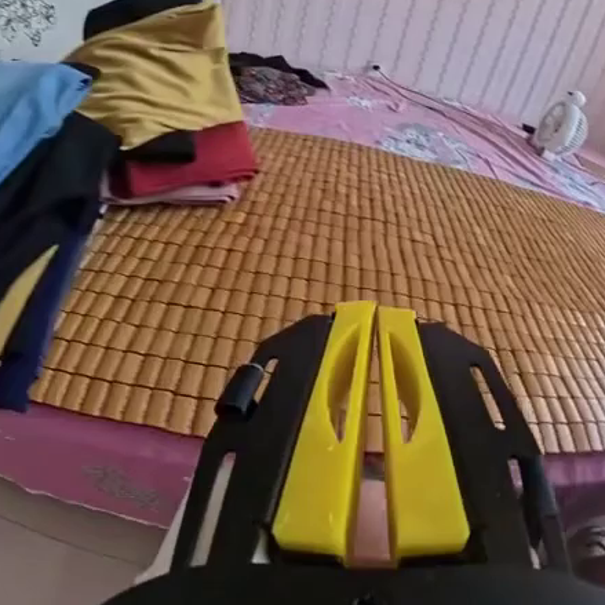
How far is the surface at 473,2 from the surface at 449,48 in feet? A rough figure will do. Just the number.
1
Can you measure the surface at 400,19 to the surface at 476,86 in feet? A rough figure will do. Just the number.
2
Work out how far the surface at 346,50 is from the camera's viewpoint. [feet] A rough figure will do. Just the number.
6
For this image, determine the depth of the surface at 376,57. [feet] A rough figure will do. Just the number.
6
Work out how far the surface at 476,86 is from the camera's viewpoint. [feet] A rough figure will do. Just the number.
7
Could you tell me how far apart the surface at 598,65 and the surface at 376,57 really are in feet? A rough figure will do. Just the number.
5
